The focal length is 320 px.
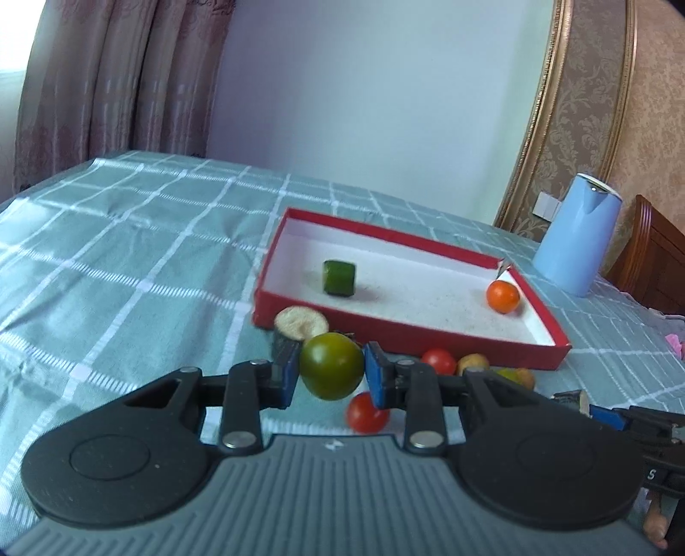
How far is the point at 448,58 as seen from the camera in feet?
3.016

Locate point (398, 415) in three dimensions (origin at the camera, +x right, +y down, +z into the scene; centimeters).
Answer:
(4.3, 9.6, 19.3)

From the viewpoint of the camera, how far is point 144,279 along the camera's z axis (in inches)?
9.50

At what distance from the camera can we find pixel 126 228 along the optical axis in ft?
0.987

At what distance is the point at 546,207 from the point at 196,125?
55.95 inches

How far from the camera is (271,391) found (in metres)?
0.097

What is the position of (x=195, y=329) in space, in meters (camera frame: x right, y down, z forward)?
(-0.099, 0.042, 0.212)

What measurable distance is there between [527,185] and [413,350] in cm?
101.0

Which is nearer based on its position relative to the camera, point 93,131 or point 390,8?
point 93,131

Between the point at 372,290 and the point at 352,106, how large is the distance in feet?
3.218

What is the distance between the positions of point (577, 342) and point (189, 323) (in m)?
0.462

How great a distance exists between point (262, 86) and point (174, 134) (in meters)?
0.394

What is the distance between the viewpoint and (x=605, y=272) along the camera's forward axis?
1.024m

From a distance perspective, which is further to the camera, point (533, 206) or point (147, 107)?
point (533, 206)

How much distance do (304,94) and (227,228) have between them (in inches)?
37.43

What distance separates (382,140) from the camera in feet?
3.630

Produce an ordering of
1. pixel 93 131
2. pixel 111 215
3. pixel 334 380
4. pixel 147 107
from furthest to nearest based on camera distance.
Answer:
pixel 147 107
pixel 93 131
pixel 111 215
pixel 334 380

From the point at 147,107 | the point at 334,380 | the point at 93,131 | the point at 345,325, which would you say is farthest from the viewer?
the point at 147,107

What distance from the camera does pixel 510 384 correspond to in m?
0.082

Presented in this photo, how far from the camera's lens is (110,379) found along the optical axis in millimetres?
149

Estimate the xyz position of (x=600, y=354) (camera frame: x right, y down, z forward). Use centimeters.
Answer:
(37.8, 11.9, 32.2)

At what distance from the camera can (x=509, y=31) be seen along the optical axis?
80.4cm

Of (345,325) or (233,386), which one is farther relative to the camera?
(345,325)
